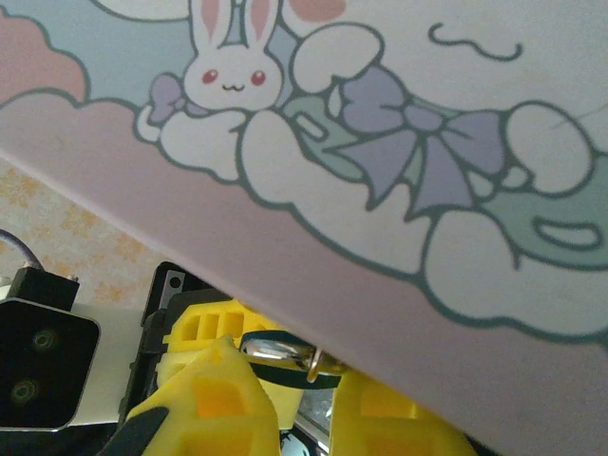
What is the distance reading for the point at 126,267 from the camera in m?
0.669

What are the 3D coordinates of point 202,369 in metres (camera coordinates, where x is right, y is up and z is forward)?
(-0.022, -0.030, 0.076)

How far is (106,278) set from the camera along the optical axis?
65.0 centimetres

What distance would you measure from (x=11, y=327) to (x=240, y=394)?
0.111 m

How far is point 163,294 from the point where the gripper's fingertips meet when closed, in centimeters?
12.3

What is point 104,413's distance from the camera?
0.156 meters

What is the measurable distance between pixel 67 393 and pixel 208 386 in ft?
0.354

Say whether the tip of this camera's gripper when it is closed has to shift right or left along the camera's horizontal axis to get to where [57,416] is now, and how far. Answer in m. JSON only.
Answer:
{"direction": "left", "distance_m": 0.094}

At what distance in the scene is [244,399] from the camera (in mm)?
71

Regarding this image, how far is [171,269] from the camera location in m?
0.199

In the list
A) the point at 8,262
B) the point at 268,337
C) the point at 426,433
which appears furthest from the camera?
the point at 8,262

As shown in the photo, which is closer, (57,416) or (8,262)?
(57,416)

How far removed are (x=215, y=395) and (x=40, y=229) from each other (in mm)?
653

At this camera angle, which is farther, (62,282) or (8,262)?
(8,262)

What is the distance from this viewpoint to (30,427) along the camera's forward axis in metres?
0.131

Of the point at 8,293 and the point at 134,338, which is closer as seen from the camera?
the point at 8,293

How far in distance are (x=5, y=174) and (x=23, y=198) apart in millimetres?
40

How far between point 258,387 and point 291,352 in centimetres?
1.3

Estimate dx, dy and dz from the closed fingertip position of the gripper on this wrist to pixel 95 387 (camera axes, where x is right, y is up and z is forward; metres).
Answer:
(-0.089, -0.033, 0.060)

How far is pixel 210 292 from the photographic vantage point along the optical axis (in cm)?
15.3

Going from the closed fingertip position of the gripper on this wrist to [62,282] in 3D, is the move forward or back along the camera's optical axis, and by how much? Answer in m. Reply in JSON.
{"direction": "forward", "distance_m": 0.065}

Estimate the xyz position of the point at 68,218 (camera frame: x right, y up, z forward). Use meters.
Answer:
(-0.392, 0.010, 0.603)

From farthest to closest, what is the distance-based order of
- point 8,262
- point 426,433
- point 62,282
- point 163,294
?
point 8,262, point 163,294, point 62,282, point 426,433

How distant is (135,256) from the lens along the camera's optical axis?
677 mm

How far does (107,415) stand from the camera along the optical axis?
0.157m

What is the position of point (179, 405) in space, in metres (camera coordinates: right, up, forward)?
(-0.022, -0.031, 0.064)
